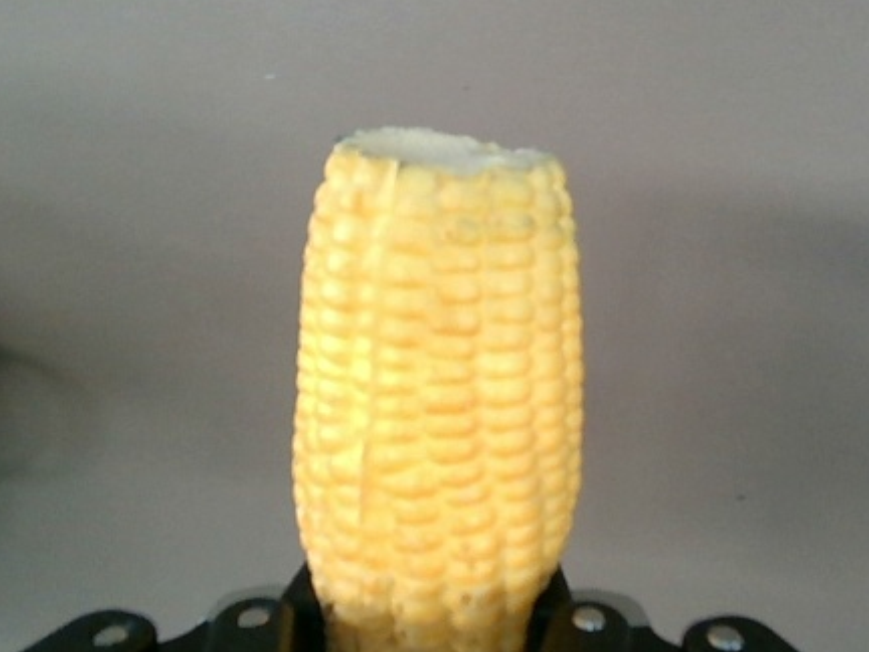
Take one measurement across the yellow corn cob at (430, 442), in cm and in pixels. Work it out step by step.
Real span ≈ 4.3 cm
Edge pixels: (294, 439), (577, 446)
Span in the image = √((577 − 294)² + (446 − 439)²) = 283 px
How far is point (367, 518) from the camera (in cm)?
11.3
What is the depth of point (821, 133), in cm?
31.1
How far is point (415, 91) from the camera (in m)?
0.322
